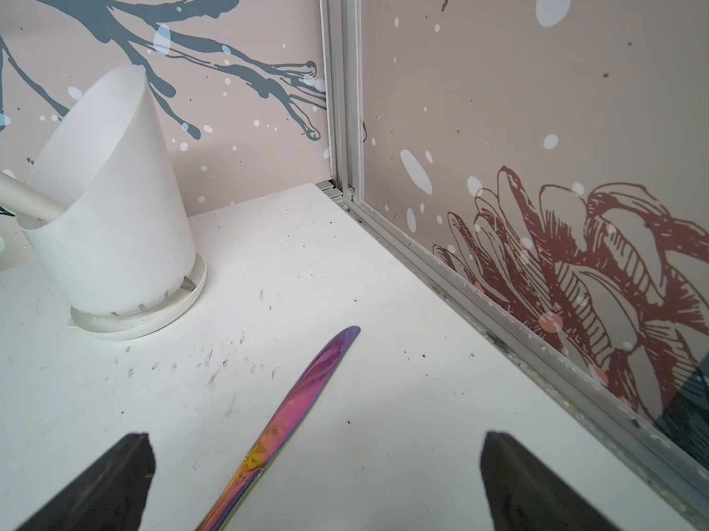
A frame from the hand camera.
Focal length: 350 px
Prompt: Could you figure out which of the spot at pixel (249, 21) and the spot at pixel (52, 184) is farther away?
Response: the spot at pixel (249, 21)

Prompt: Which of the spot at pixel (136, 97) and the spot at pixel (43, 365) is at the front, depth-wise?
Response: the spot at pixel (136, 97)

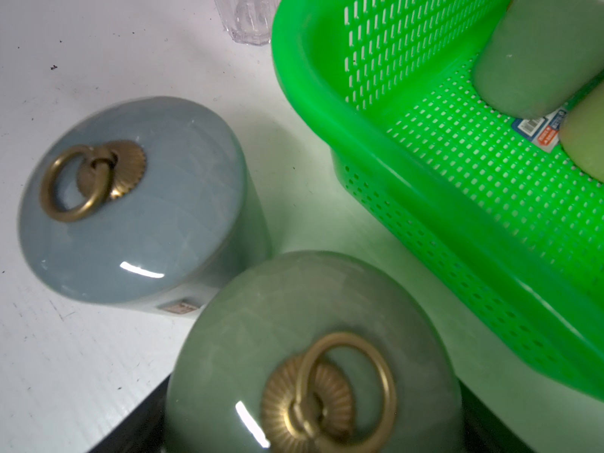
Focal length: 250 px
Prompt: Could you figure out which of the spot at pixel (378, 237) and the spot at pixel (128, 33) is farther away?
Response: the spot at pixel (128, 33)

Prompt: Which of the spot at pixel (518, 198) and the spot at pixel (510, 351) is at the front, depth-wise?
Response: the spot at pixel (510, 351)

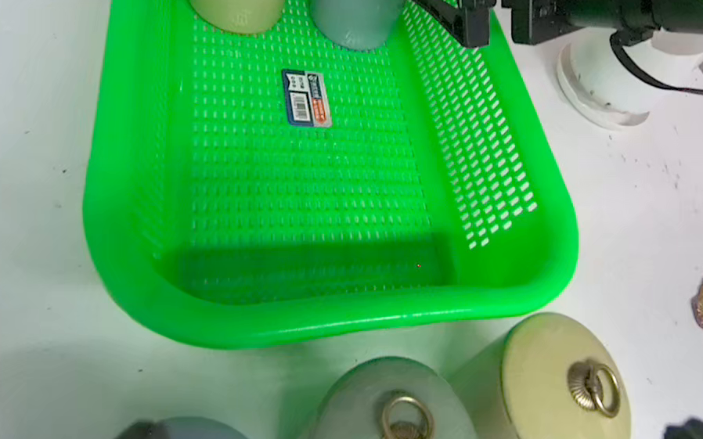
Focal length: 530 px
Prompt: Could you figure out which of the spot at pixel (481, 8) and the spot at pixel (691, 142) is farther away?
Response: the spot at pixel (691, 142)

Prompt: Which of the spot at pixel (367, 247) and the spot at pixel (415, 376) is at the front, depth-wise?
Response: the spot at pixel (415, 376)

